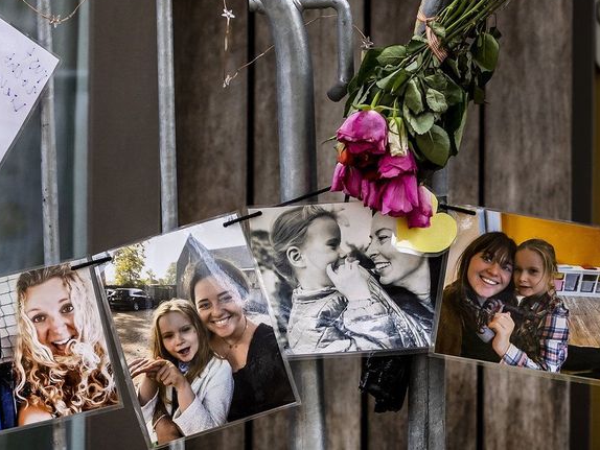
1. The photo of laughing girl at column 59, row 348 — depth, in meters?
1.575
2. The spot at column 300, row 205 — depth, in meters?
1.599
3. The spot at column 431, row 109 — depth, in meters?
1.549
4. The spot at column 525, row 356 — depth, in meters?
1.607
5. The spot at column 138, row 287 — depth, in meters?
1.573
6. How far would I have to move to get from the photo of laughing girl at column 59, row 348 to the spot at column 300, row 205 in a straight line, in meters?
0.307
